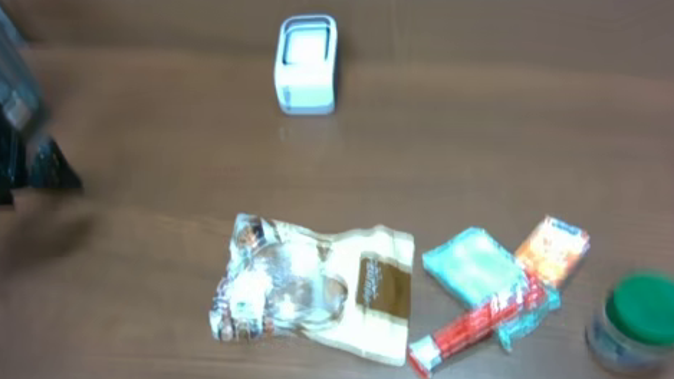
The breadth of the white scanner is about 93 mm.
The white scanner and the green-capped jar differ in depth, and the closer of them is the green-capped jar.
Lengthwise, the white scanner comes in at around 150 mm.
